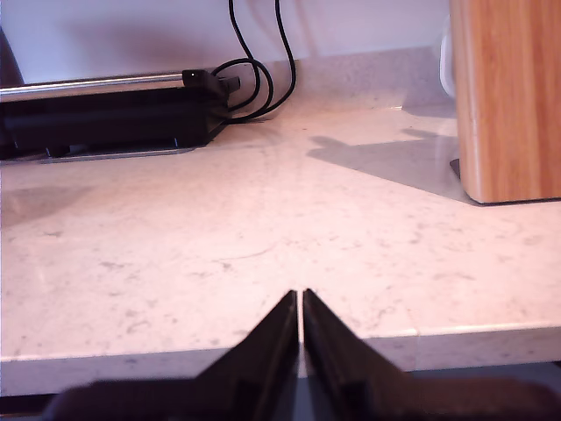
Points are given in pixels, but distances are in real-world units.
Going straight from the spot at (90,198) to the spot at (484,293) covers 34.4 centimeters.
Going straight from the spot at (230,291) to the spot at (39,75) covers 69.6 centimeters.
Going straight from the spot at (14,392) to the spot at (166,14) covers 64.2 centimeters.
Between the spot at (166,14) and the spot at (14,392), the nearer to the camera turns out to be the spot at (14,392).
